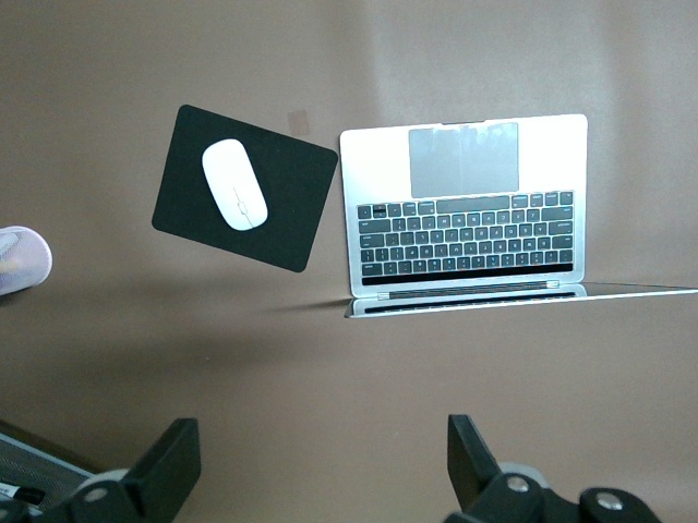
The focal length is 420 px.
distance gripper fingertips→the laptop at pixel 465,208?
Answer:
41.8 cm.
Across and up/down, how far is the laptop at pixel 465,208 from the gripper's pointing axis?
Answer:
Right by 15.1 cm; up by 10.2 cm.
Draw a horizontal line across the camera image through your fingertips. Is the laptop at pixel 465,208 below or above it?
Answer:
Above.
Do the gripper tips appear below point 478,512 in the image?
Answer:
No.
